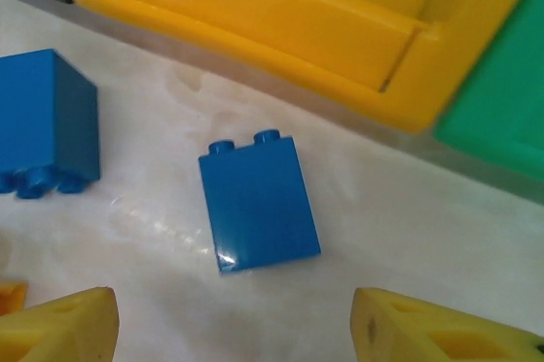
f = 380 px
Answer right or left: where is the blue lego located at column 30, row 110 relative to the yellow-orange container located at column 376, row 17 in the photo? -> left
Is the yellow-orange container located at column 376, row 17 down or up from the blue lego located at column 30, row 110 as it appears in the image? -> up
Moving the gripper 0.098 meters ahead, are its fingertips left short of the blue lego located at column 30, row 110? -> no
